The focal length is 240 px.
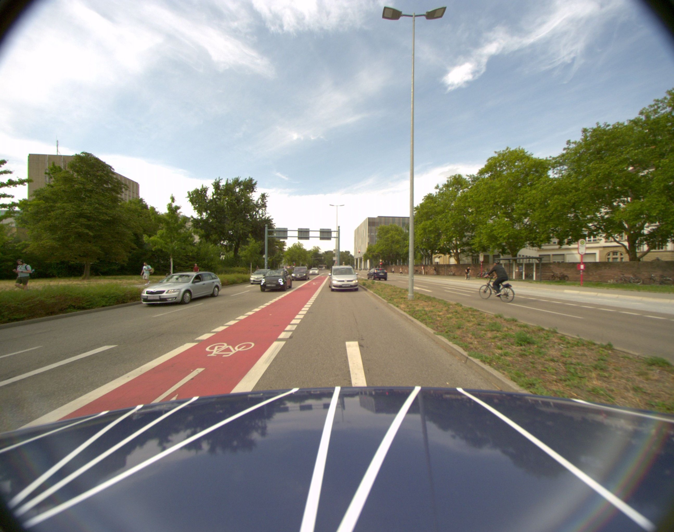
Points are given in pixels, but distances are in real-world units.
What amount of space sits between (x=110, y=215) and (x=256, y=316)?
2141cm

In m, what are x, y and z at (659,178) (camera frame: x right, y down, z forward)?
(25.78, -7.20, 18.98)

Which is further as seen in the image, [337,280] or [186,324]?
[337,280]

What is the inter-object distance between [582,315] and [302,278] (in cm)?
2346

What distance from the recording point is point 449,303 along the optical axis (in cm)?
1077

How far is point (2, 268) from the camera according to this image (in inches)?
882

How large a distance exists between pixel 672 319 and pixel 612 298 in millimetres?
5720

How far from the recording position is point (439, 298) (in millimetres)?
12453

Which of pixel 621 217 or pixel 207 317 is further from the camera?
pixel 621 217

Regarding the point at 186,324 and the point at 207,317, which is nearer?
the point at 186,324

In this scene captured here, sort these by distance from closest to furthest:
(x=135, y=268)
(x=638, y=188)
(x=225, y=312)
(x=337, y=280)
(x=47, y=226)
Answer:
(x=225, y=312)
(x=337, y=280)
(x=47, y=226)
(x=638, y=188)
(x=135, y=268)

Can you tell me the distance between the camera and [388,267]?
7475cm

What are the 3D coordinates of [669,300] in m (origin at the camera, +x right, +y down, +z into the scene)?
(16.55, 1.57, 11.82)

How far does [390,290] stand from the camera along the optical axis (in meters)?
15.9

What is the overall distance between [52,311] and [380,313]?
11.1 meters

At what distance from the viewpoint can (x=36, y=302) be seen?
762 centimetres

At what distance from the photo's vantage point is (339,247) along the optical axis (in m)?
35.8

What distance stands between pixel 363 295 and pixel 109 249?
76.8 feet

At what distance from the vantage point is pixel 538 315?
8.42m

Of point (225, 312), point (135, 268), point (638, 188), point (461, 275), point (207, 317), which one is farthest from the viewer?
point (461, 275)

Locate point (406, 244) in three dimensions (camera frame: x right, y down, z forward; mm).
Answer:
(14431, -5134, 50359)

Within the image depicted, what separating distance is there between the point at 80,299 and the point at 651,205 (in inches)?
1418

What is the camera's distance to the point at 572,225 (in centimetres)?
2707
